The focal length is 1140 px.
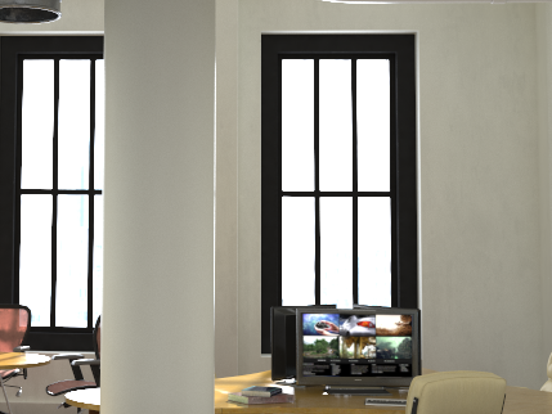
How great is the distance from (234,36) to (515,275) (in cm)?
367

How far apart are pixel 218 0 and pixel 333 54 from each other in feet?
4.66

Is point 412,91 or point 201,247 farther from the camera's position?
point 412,91

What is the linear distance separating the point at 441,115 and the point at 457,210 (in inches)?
38.2

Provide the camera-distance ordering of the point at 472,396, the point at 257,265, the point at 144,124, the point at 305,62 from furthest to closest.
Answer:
the point at 305,62 → the point at 257,265 → the point at 472,396 → the point at 144,124

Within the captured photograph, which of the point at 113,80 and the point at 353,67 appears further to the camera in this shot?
the point at 353,67

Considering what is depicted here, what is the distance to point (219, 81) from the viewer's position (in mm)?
11486

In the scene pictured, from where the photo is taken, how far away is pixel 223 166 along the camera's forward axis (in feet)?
37.6

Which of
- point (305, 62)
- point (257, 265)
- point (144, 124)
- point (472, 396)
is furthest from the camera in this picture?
point (305, 62)

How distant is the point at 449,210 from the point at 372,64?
8671 millimetres

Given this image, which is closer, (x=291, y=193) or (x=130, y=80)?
(x=130, y=80)

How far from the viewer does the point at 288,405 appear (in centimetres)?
699

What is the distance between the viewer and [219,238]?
1142 centimetres

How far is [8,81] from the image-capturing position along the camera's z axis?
11729mm

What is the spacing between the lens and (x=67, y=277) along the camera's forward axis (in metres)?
18.1

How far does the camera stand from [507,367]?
11835 millimetres

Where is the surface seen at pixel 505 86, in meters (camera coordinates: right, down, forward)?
(2.27, -1.22, 11.96)

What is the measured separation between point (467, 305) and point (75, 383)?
4.26 metres

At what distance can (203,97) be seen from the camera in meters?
5.15

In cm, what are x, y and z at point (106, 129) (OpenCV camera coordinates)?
(-78, -36, 516)

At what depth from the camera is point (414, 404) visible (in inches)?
246

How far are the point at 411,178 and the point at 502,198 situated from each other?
905mm

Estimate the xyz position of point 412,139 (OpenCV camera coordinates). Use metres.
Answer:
(1.37, -0.70, 12.05)
